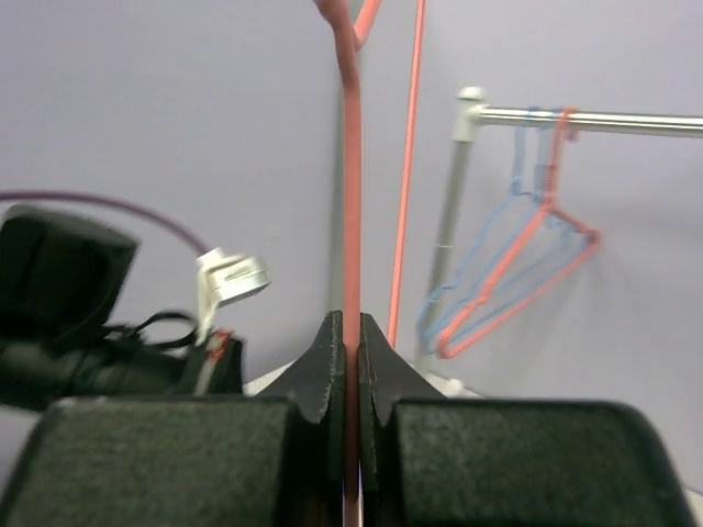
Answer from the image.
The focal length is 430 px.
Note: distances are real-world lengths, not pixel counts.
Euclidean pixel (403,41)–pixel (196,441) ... 855 mm
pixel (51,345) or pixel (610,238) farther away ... pixel (610,238)
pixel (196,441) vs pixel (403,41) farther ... pixel (403,41)
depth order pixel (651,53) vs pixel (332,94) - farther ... pixel (332,94)
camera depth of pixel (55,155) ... 527 mm
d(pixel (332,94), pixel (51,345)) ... 733 mm
